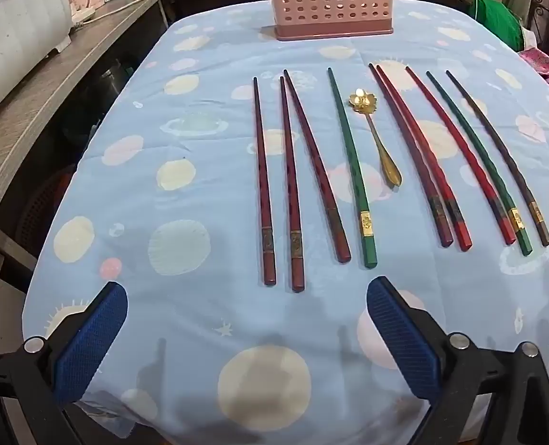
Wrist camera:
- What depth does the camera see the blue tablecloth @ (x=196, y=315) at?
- 6.9 inches
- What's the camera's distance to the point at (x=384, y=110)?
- 10.2 inches
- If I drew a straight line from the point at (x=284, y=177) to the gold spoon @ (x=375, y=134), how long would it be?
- 3.7 inches
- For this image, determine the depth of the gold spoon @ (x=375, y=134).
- 9.6 inches
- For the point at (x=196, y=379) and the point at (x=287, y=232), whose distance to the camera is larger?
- The point at (x=287, y=232)
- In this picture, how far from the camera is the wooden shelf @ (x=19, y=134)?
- 8.1 inches
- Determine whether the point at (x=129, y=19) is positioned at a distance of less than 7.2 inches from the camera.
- No
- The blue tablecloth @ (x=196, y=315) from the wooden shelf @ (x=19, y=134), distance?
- 10.1 inches
